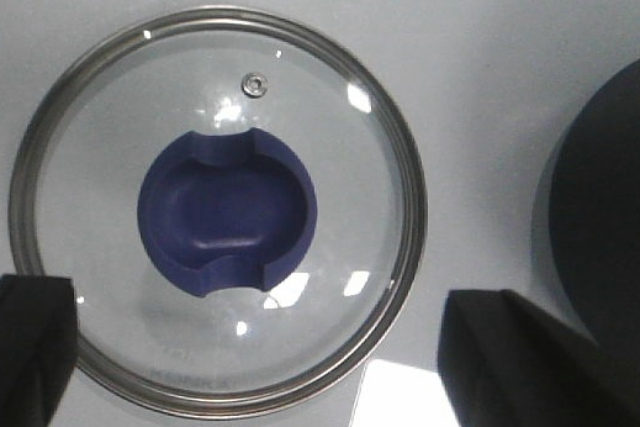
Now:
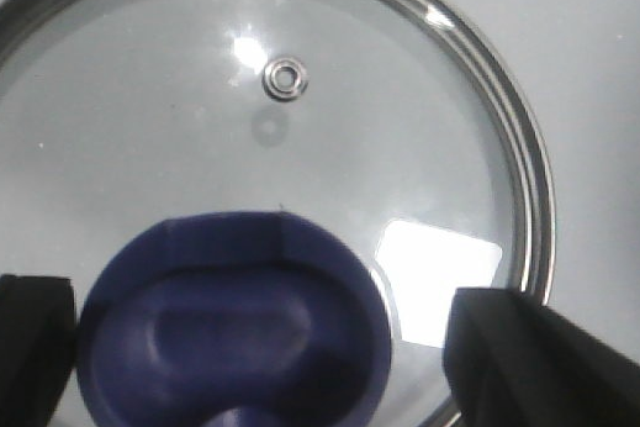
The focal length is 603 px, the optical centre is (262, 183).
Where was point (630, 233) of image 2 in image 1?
[478, 196]
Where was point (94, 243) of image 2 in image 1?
[132, 200]
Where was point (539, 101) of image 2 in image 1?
[410, 112]
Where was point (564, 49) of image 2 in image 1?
[420, 81]
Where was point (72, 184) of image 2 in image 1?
[120, 161]
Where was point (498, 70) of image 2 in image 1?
[381, 89]
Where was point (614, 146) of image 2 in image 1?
[459, 139]
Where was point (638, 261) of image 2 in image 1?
[486, 215]
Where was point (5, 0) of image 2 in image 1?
[90, 49]
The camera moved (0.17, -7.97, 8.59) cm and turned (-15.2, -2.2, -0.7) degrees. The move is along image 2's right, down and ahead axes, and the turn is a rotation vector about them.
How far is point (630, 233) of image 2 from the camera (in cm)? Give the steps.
Same point in image 1: (478, 196)
Lens distortion: small
Corrected for the turn = (478, 196) rotated by (15.2, 2.2, 0.7) degrees = (512, 35)
Parallax in y = 35 - 233 = -198 px
Pixels from centre = 35 - 183 = -148 px
Depth = (focal length * move down - pixels from centre * move ahead) / parallax = (603 * (-7.97) - (-148) * 8.59) / (-198) = (-4805.91 - (-1271.32)) / (-198) = -3534.59 / (-198) = 17.9 cm
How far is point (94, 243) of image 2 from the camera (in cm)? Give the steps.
Same point in image 1: (132, 200)
Lens distortion: small
Corrected for the turn = (132, 200) rotated by (15.2, 2.2, 0.7) degrees = (154, 36)
Parallax in y = 36 - 243 = -207 px
Pixels from centre = 36 - 183 = -147 px
Depth = (focal length * move down - pixels from centre * move ahead) / parallax = (603 * (-7.97) - (-147) * 8.59) / (-207) = (-4805.91 - (-1262.73)) / (-207) = -3543.18 / (-207) = 17.1 cm
